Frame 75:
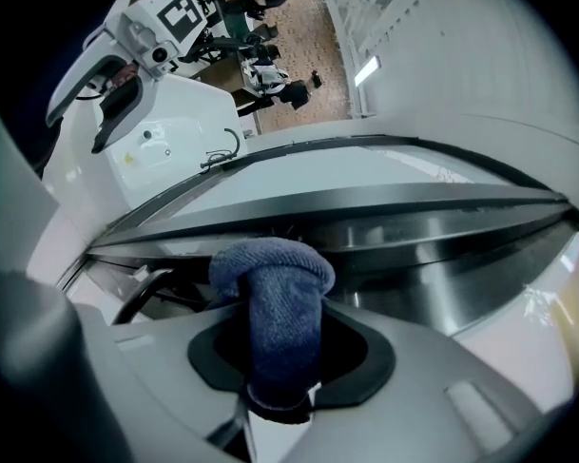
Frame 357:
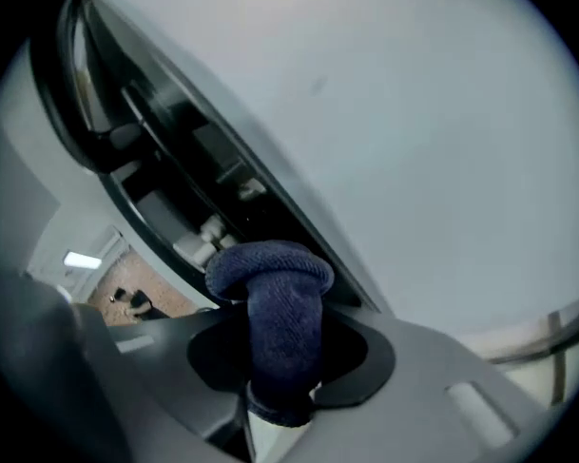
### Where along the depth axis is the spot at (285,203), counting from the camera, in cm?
6.7 centimeters

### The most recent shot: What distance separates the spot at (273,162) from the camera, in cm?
6.1 centimeters

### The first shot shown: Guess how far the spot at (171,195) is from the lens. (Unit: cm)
102.3 centimeters

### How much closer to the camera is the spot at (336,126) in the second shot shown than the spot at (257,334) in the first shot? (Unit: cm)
3.0 centimeters

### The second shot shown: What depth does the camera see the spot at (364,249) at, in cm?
7.3 centimeters

